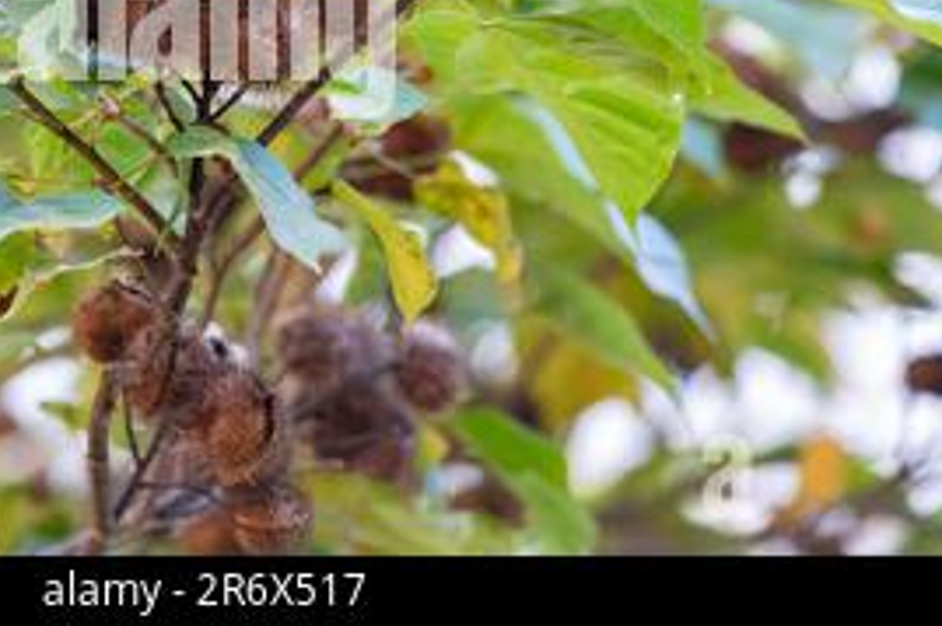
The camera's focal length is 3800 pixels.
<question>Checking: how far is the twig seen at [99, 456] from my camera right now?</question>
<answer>About 130.5 centimeters.</answer>
